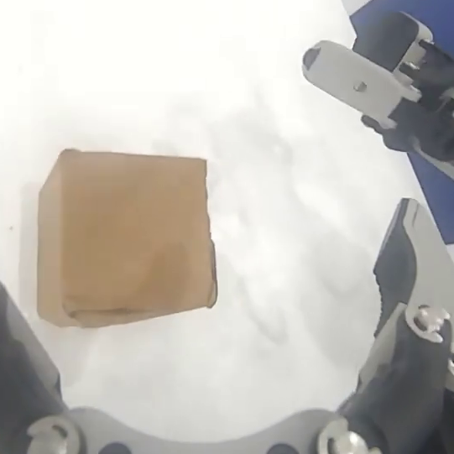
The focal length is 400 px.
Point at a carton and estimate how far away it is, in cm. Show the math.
Pixel: (127, 237)
Endpoints: (127, 153), (127, 323)
Span in pixels = 323 - 153 = 170 px
Actual span: about 8.3 cm
Distance = focal length * actual span / span in pixels = 400 * 8.3 / 170 = 19.5 cm
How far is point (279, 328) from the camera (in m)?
0.330
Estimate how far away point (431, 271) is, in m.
0.099
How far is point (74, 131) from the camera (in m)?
0.285
